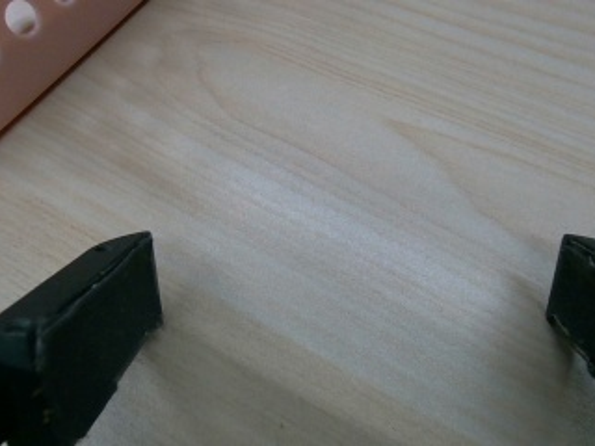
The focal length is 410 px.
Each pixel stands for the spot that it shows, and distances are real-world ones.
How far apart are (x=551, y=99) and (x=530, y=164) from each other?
30 mm

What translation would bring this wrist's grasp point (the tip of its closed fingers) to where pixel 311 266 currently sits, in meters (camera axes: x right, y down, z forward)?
(-0.010, 0.006, 0.002)

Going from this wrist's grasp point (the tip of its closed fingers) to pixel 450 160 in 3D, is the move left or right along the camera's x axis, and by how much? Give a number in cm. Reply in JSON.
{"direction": "right", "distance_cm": 3.4}

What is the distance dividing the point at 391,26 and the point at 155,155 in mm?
100

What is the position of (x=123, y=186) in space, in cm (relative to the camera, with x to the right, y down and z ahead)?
(-5.4, -1.1, 12.9)

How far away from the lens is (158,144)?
0.135 m

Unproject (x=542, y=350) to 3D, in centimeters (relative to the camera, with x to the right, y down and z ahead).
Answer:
(6.3, 3.3, 10.0)

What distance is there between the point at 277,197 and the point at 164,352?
0.053 metres

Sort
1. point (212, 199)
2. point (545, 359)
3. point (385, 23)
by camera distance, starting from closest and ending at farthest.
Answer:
point (545, 359) → point (212, 199) → point (385, 23)

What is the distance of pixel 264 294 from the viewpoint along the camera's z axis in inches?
4.37

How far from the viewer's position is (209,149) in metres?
0.133

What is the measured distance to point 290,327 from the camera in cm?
10.7

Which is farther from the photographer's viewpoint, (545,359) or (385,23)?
(385,23)

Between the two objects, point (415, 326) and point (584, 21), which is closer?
point (415, 326)

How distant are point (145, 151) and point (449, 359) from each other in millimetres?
110

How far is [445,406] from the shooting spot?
3.79 inches

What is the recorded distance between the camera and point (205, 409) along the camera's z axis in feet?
0.326

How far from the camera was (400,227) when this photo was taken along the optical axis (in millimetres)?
117

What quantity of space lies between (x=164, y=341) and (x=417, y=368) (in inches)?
2.58

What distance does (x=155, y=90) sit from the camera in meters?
0.145

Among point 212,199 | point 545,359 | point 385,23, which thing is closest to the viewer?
point 545,359

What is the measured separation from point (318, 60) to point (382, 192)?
59mm

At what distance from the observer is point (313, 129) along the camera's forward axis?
0.440 ft

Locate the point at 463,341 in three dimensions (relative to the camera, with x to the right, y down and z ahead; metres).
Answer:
(0.043, 0.031, 0.103)

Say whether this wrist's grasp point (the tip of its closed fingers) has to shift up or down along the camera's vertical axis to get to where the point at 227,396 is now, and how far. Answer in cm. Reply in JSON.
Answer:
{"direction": "down", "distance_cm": 3.6}

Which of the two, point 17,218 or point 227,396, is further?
point 17,218

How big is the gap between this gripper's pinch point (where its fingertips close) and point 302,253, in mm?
14
